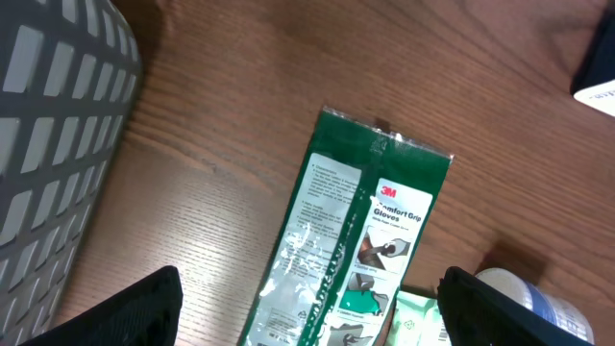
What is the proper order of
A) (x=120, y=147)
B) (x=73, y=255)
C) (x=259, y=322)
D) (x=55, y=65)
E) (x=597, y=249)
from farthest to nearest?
(x=597, y=249) → (x=259, y=322) → (x=120, y=147) → (x=73, y=255) → (x=55, y=65)

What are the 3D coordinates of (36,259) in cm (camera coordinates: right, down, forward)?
(-16.0, 5.0, 18.0)

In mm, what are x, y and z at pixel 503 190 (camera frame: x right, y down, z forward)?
(207, 19, 333)

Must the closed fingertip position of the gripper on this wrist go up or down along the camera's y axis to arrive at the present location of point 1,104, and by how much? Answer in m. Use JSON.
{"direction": "up", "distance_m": 0.058}

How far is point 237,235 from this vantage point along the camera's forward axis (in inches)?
11.91

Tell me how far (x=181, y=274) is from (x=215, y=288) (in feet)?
0.119

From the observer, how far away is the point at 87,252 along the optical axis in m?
0.287

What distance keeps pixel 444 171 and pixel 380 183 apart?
0.069 metres

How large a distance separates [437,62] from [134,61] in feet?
0.868

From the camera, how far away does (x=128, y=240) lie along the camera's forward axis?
0.290 meters

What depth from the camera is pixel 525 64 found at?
315 millimetres

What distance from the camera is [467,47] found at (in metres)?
0.305

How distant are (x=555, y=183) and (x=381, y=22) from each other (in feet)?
0.851

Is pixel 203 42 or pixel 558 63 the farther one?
pixel 558 63

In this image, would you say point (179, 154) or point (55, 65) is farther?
point (179, 154)

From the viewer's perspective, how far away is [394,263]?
31.3 cm

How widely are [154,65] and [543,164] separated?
403 mm

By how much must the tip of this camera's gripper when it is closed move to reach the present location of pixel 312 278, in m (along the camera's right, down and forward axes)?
(0.003, 0.068, 0.207)

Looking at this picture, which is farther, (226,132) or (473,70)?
(473,70)

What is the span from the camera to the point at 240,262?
0.307 m

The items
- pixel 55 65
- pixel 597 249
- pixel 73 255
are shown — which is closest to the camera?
pixel 55 65

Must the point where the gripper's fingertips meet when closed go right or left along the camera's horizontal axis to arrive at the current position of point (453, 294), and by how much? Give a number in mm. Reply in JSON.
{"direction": "right", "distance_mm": 41}

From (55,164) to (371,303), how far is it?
0.281m

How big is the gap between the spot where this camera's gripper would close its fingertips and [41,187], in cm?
14.9

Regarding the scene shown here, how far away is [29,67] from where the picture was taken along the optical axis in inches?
4.64

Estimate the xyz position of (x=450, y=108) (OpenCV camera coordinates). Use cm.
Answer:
(14.0, -6.5, 31.2)

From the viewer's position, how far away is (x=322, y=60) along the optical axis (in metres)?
0.289
